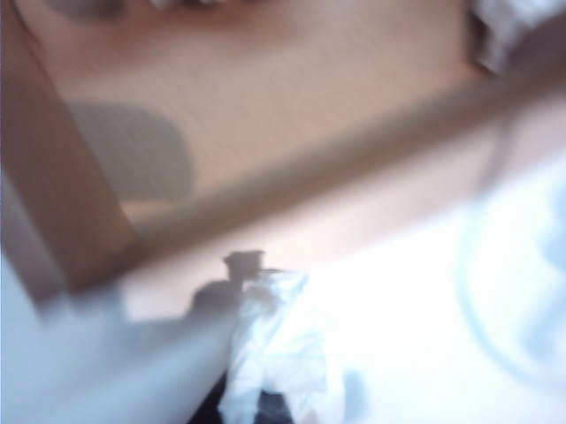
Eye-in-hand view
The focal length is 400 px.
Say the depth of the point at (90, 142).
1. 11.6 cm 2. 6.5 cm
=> 1
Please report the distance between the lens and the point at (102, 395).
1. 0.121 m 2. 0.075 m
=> 1
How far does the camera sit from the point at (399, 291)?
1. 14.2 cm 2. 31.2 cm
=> 1
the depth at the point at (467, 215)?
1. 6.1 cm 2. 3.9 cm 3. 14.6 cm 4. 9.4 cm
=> 3
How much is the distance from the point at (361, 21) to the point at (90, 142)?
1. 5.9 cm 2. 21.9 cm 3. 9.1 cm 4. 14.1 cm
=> 3
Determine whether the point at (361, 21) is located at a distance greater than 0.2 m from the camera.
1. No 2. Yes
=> 1
